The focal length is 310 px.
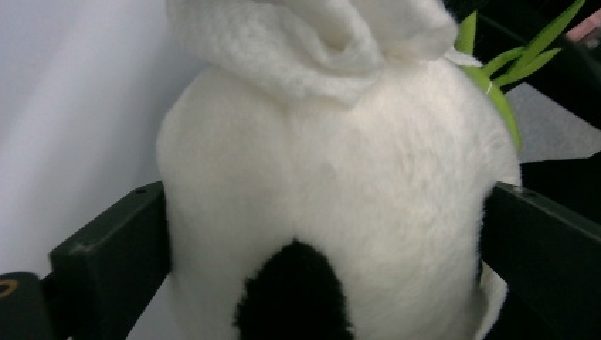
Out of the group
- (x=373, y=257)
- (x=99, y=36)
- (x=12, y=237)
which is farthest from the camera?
(x=99, y=36)

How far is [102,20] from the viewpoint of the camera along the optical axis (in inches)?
7.63

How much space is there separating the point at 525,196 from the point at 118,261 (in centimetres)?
9.5

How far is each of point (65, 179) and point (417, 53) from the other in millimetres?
167

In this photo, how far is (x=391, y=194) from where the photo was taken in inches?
2.67

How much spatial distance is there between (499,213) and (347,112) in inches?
1.93

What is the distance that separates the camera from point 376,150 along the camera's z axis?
6.9 cm

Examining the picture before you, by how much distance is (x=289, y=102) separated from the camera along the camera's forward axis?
0.228 feet

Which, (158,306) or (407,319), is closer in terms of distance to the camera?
(407,319)

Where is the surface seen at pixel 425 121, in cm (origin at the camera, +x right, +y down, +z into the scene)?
(3.1, -1.2, 7.5)

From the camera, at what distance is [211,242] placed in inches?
2.87

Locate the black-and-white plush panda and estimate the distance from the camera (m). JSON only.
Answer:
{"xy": [333, 213], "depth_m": 0.065}

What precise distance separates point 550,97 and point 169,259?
392 mm

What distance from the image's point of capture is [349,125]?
6.9 centimetres

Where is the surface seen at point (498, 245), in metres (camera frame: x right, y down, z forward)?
(0.052, 0.020, 0.080)

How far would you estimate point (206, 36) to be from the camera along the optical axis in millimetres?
76

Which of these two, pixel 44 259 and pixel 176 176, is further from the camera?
pixel 44 259

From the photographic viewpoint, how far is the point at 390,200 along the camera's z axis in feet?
0.22
